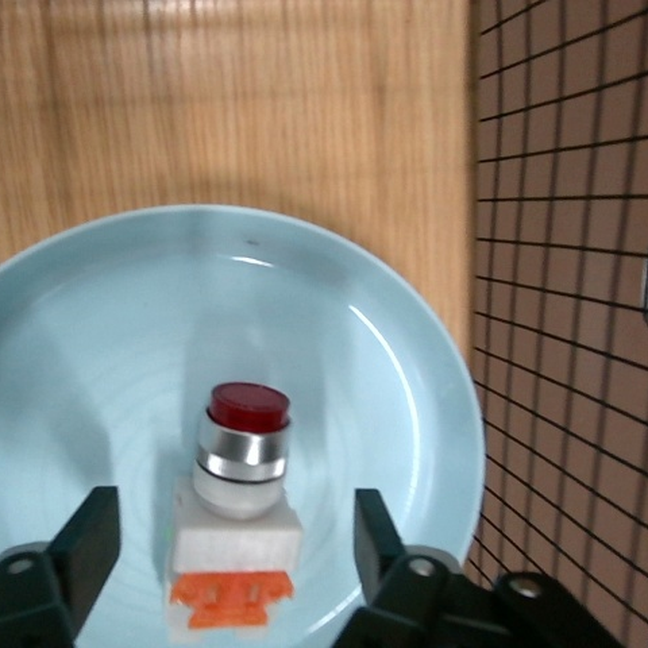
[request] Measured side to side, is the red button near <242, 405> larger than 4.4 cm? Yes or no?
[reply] No
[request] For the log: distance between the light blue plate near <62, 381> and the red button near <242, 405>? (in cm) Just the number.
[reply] 5.6
